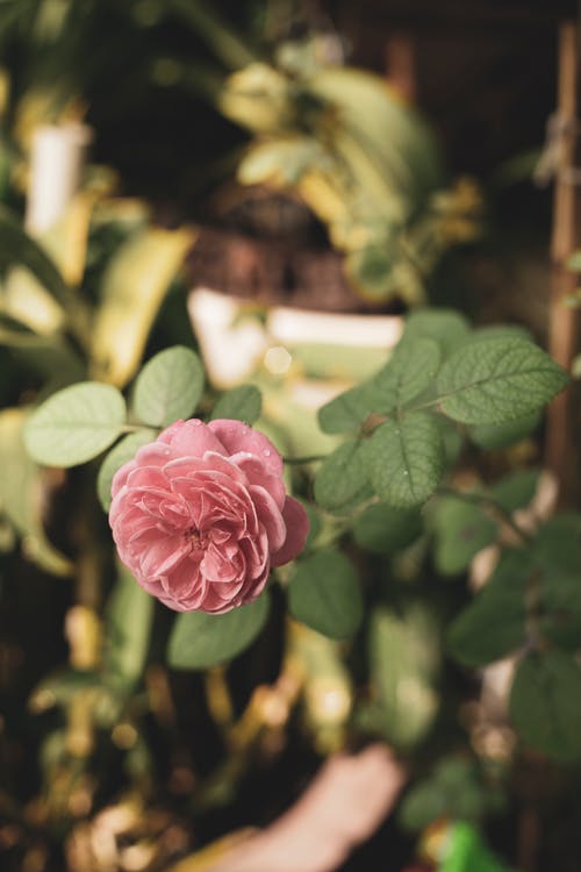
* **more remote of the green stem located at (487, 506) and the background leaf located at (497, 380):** the green stem
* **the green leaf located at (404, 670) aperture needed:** 4.2cm
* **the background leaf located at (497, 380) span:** 4.4cm
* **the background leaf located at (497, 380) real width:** 2.8cm
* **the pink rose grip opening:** 6.5cm
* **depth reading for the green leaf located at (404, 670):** 74.8cm
